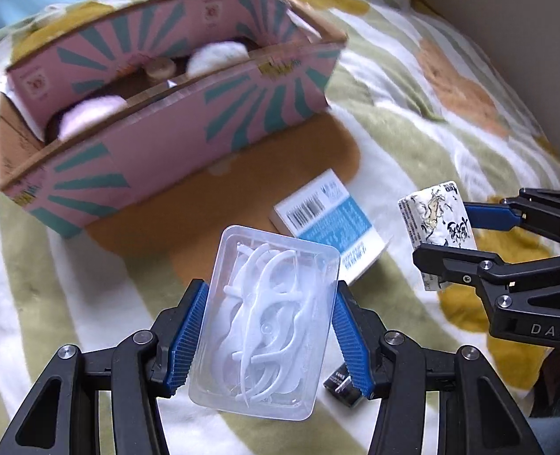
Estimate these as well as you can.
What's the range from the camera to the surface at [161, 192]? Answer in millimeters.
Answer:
242 millimeters.
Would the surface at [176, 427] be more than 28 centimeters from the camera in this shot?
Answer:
No.
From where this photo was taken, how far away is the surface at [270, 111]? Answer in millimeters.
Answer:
254 millimeters.
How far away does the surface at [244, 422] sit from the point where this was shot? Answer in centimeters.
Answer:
18.1 centimeters.
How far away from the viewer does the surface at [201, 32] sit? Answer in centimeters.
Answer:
28.7 centimeters.
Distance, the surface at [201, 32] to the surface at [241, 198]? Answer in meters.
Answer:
0.244 meters.
